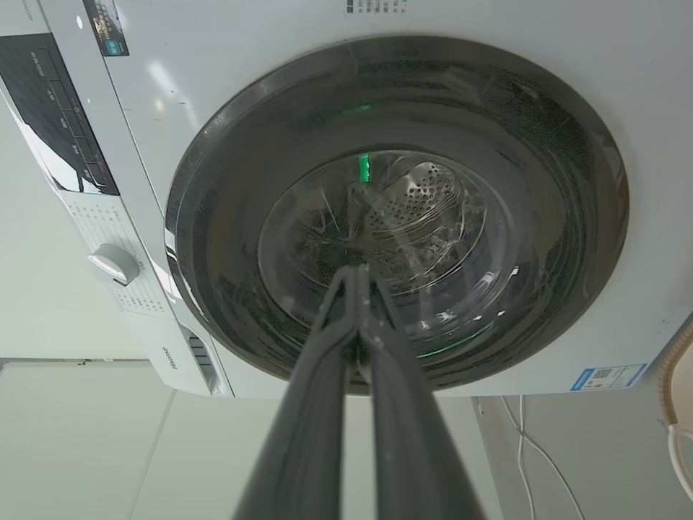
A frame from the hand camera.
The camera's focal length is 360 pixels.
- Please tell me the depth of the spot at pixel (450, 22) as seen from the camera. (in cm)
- 27.8cm
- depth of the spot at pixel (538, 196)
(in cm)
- 35.3cm
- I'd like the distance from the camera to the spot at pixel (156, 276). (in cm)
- 48.0cm
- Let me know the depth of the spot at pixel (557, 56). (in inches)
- 11.5in
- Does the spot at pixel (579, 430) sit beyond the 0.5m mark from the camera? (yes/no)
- yes
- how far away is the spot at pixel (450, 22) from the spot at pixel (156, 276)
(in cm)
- 44.6cm
